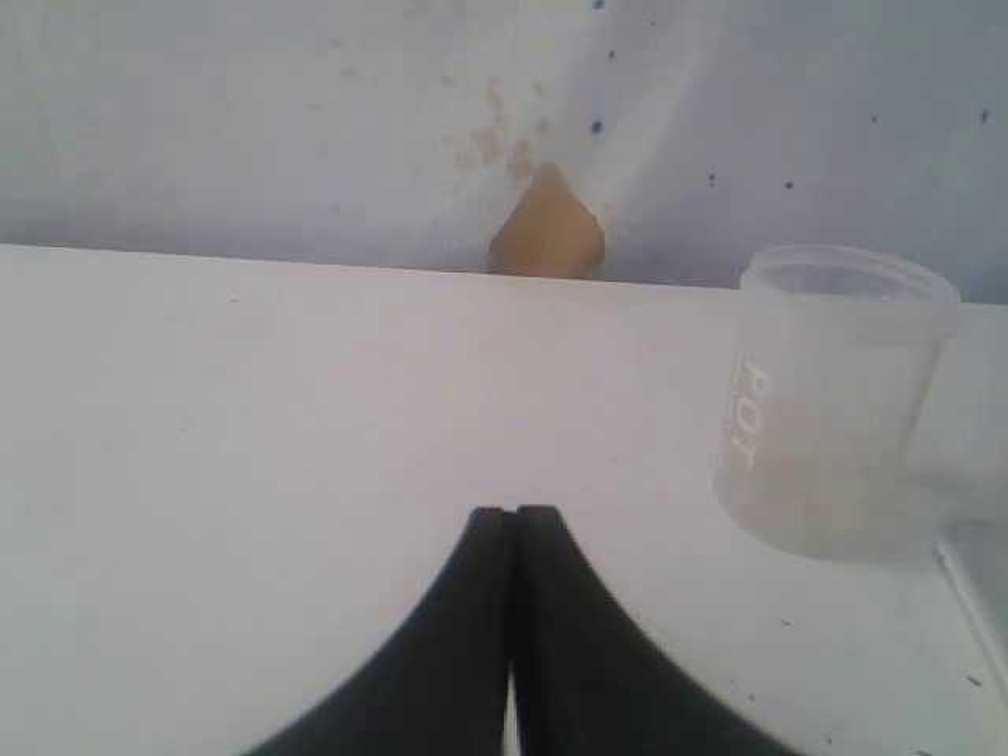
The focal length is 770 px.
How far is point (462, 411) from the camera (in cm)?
48.1
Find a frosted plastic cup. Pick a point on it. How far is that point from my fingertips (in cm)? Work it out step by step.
Where the fingertips would meet: pixel (512, 550), depth ≈ 12.0 cm
Frosted plastic cup: pixel (844, 326), depth ≈ 33.9 cm
Ahead = object depth - fingertip depth = 33.9 - 12.0 = 21.9 cm
Right of the fingertips ≈ 14.7 cm
Down from the fingertips ≈ -3.9 cm
Straight-line distance = √(ahead² + right² + down²) = √(21.9² + 14.7² + (-3.9)²) = 26.7 cm
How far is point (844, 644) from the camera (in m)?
0.340
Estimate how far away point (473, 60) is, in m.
0.612
